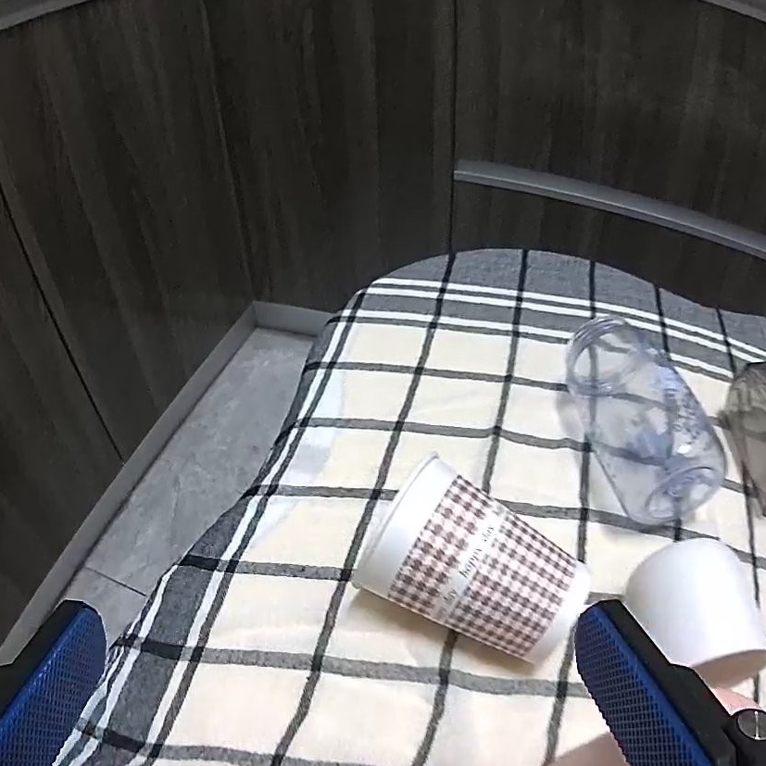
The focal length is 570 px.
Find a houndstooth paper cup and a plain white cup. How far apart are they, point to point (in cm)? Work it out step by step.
Houndstooth paper cup: pixel (472, 561), depth ≈ 22.5 cm
Plain white cup: pixel (699, 603), depth ≈ 19.8 cm
Gap in the image plane ≈ 9.9 cm
Depth gap = 22.5 - 19.8 = 2.7 cm
Distance = sqrt(gap in the image plane^2 + depth gap^2) = sqrt(9.9^2 + 2.7^2) = 10.3 cm
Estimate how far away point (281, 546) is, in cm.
30.1
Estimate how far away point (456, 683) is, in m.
0.244
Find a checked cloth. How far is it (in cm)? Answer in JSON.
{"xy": [310, 742], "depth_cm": 23.1}
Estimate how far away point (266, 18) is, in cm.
66.1
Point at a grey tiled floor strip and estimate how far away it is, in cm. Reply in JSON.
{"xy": [181, 464], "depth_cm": 97.9}
